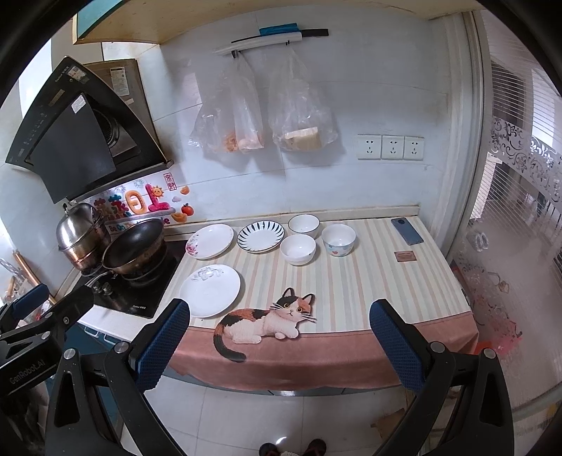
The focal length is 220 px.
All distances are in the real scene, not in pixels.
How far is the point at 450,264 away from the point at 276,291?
2.324ft

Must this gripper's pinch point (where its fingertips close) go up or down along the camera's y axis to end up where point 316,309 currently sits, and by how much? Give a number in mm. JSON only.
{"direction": "down", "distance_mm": 157}

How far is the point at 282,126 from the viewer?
584 mm

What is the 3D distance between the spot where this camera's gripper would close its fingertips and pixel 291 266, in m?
0.57

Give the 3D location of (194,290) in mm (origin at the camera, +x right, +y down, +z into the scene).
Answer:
(-284, 177, 675)

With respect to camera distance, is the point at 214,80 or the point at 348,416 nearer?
the point at 214,80

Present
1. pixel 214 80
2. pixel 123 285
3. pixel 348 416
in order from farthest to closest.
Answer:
pixel 348 416 > pixel 123 285 > pixel 214 80

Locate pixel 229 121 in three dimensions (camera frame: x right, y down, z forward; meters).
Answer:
(-0.150, -0.352, 0.578)

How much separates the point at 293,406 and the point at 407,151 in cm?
131.7

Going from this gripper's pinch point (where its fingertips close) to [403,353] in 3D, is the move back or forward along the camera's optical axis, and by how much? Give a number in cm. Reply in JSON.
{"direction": "back", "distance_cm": 5.7}

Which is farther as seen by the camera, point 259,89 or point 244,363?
point 259,89

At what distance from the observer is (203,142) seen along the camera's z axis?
0.62 metres

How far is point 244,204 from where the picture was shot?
0.86m

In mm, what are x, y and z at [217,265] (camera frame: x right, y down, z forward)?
(-211, 93, 721)

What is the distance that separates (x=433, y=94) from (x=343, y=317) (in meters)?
0.79

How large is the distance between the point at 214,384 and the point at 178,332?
70.8 cm

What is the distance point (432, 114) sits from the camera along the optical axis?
527 mm

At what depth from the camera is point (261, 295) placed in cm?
62.7

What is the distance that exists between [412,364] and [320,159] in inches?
28.67

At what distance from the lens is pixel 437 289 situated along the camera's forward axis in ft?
1.70

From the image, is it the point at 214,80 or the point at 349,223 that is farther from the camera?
the point at 349,223

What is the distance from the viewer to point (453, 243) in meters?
0.65

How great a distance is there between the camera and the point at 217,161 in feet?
2.42

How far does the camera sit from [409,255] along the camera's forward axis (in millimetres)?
642

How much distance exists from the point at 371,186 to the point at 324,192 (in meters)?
0.19

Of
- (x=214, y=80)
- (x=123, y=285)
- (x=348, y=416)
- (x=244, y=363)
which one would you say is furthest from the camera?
(x=348, y=416)

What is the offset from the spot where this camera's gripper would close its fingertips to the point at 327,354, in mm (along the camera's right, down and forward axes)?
(114, 243, 327)
